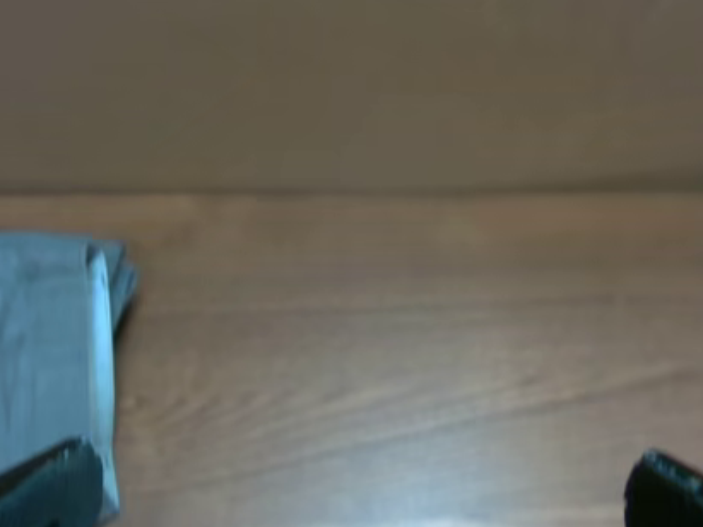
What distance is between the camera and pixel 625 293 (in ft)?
1.98

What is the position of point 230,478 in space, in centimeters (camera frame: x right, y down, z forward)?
(-9.8, 17.5, 45.0)

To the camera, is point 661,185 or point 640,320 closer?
point 640,320

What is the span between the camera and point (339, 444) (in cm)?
47.5

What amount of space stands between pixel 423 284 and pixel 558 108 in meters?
0.23

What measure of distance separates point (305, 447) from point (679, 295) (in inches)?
17.58

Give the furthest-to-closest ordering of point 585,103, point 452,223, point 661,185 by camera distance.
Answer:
1. point 661,185
2. point 452,223
3. point 585,103

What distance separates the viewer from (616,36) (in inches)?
20.22

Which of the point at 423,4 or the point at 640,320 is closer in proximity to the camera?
the point at 423,4

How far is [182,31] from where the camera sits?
48.2 centimetres

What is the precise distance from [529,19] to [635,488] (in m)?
0.49

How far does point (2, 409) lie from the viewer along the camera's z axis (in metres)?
0.40

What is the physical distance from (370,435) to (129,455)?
20.1cm

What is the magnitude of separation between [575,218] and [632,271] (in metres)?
0.09

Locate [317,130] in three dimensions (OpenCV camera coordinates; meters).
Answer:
(-0.035, -0.139, 0.587)

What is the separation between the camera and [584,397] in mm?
519

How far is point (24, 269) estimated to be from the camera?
0.45 m

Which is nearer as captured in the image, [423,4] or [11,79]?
[423,4]

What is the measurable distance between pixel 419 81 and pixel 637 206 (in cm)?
35.1

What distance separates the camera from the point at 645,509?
8.7 cm

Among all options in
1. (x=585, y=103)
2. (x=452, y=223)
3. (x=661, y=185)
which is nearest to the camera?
(x=585, y=103)

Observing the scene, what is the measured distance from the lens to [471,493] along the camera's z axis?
454 mm

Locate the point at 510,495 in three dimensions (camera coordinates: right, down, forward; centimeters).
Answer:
(13.3, 19.4, 45.5)
